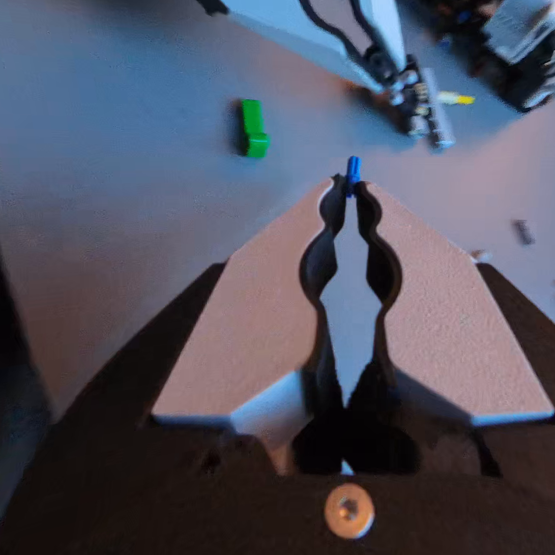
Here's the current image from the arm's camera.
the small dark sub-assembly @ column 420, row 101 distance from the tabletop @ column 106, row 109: 16.1 cm.
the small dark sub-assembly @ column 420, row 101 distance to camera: 21.8 cm.
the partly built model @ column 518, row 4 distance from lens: 19.8 cm.
